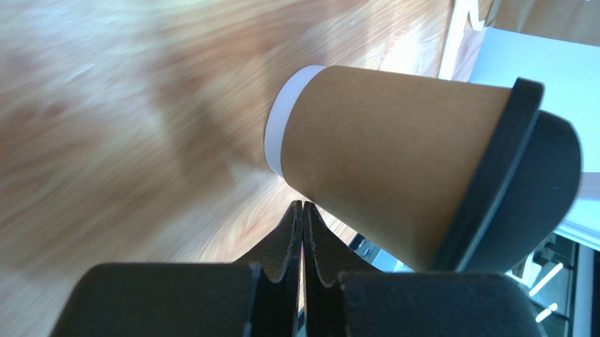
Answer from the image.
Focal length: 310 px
| point 527,241 vs point 189,188 closest | point 527,241 |
| the brown cup wall at 387,176 vs point 296,47 closest | brown cup wall at 387,176 |
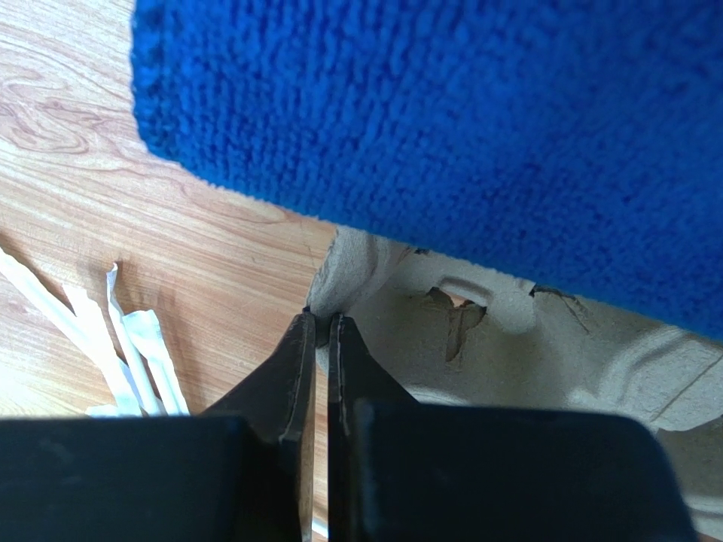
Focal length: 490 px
| point 222,417 vs the grey pulp cup carrier at 547,361 closest | point 222,417 |
| point 308,46 vs point 267,302 closest | point 308,46 |
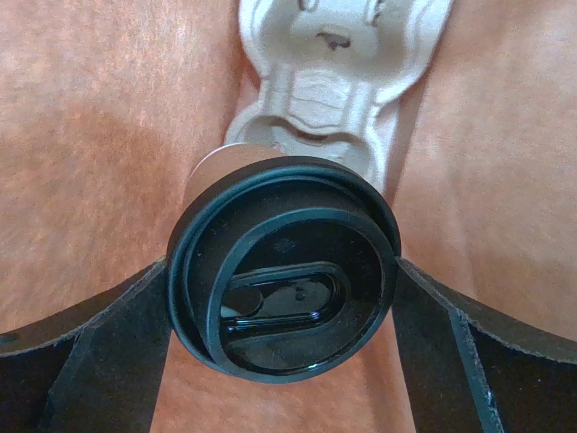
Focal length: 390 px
| point 67,316 vs the coffee cup at 285,271 closest | point 67,316 |
